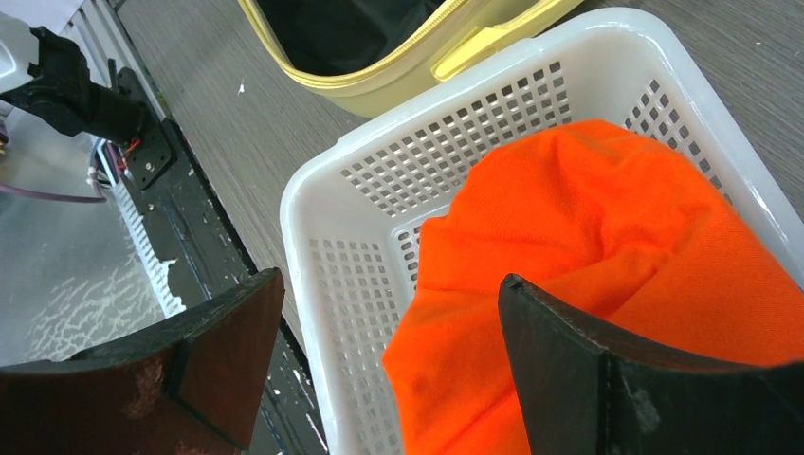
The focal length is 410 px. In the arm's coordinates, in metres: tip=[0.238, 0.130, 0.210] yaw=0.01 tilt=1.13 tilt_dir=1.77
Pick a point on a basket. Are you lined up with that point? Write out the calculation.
Basket: pixel (607, 68)
Spot straight below the gripper: (454, 298)
Offset right in the picture ≈ 0.094 m
Offset up in the picture ≈ 0.133 m
Picture right, in the arm's axes = (cos(yaw), sin(yaw)) = (cos(0.01), sin(0.01)) = (1.000, 0.010)
Picture up, in the arm's axes = (-sin(yaw), cos(yaw)) = (-0.010, 1.000)
Move = offset right × picture right + offset up × picture up = 0.094 × (1.000, 0.010) + 0.133 × (-0.010, 1.000) = (0.093, 0.134) m
Goal = tip + move = (0.238, 0.130) + (0.093, 0.134) = (0.331, 0.264) m
Distance to move = √(0.093² + 0.134²) = 0.163 m
Lined up (within 0.02 m)? 0.163 ≥ 0.02, so no
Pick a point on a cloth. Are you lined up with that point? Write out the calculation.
Cloth: pixel (587, 212)
Spot straight below the gripper: (454, 298)
Offset right in the picture ≈ 0.073 m
Offset up in the picture ≈ 0.041 m
Picture right, in the arm's axes = (cos(yaw), sin(yaw)) = (cos(0.01), sin(0.01)) = (1.000, 0.010)
Picture up, in the arm's axes = (-sin(yaw), cos(yaw)) = (-0.010, 1.000)
Move = offset right × picture right + offset up × picture up = 0.073 × (1.000, 0.010) + 0.041 × (-0.010, 1.000) = (0.073, 0.042) m
Goal = tip + move = (0.238, 0.130) + (0.073, 0.042) = (0.311, 0.172) m
Distance to move = √(0.073² + 0.042²) = 0.084 m
Lined up (within 0.02 m)? 0.084 ≥ 0.02, so no
